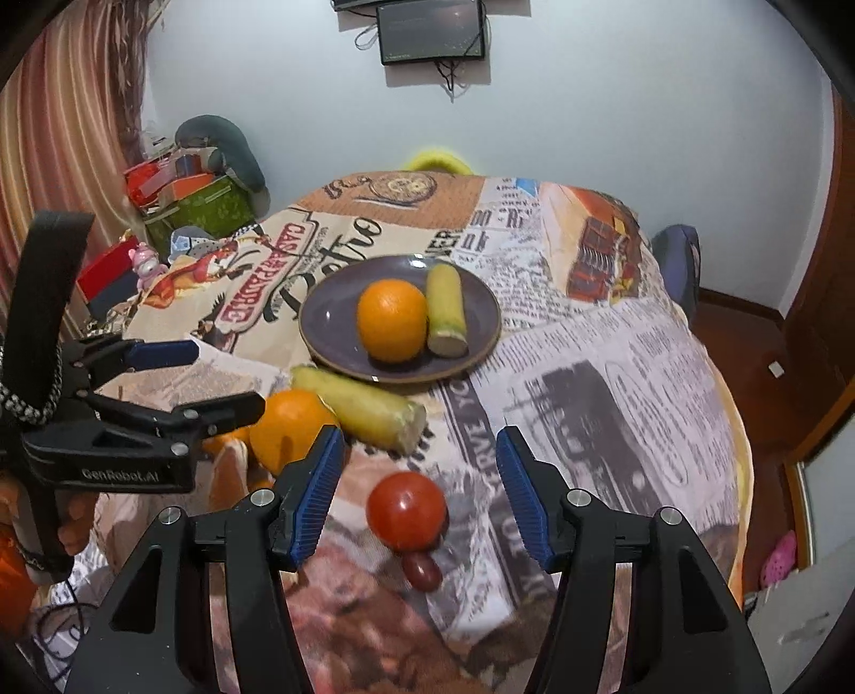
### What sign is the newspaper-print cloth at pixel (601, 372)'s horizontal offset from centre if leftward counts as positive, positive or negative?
negative

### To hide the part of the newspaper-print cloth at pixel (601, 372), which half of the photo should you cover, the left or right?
right

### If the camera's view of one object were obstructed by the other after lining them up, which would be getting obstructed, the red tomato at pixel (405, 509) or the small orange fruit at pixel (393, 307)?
the small orange fruit

